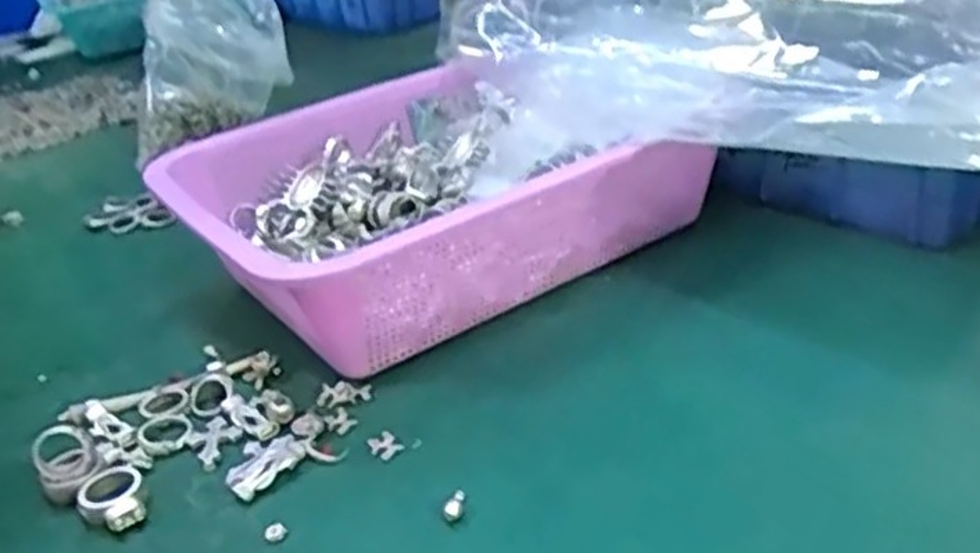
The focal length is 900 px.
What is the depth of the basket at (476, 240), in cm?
52.4
